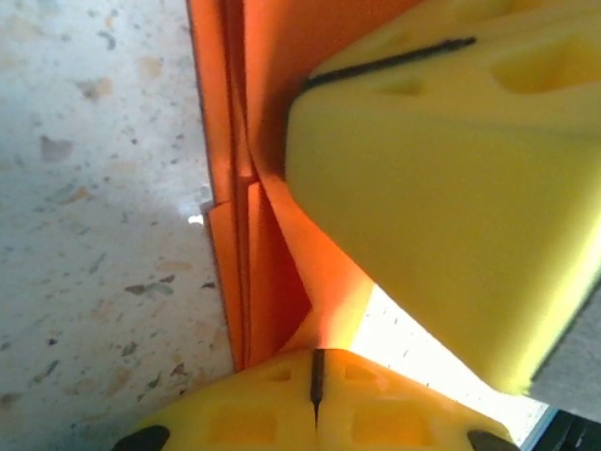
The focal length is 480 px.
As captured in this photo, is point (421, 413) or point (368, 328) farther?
point (368, 328)

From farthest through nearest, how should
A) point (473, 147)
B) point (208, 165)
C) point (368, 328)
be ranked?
point (368, 328) > point (208, 165) > point (473, 147)

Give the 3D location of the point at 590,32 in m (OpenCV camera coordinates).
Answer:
(0.030, -0.020, 0.047)

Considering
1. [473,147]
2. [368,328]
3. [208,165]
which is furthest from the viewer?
[368,328]

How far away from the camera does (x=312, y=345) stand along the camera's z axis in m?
0.089

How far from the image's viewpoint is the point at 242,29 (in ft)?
0.175

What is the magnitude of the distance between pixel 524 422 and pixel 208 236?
0.287 metres

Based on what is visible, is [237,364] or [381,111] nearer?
[381,111]

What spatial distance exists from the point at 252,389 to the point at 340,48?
52 mm

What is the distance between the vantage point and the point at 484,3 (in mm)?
64

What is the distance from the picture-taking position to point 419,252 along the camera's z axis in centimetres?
5.2

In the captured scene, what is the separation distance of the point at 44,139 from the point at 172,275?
25 millimetres

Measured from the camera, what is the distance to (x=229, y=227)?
67 millimetres

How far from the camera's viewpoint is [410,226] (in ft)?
0.170

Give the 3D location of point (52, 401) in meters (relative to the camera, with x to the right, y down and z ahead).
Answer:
(-0.031, 0.022, 0.060)

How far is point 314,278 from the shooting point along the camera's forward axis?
7.9cm

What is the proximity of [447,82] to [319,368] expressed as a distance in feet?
0.171

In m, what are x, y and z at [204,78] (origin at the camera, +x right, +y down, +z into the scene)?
(-0.011, -0.017, 0.056)

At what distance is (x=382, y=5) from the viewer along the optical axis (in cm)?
6.5

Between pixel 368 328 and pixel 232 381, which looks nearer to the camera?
pixel 232 381

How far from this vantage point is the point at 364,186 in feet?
0.177

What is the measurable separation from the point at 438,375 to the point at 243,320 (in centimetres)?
9.7

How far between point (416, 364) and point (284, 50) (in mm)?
105
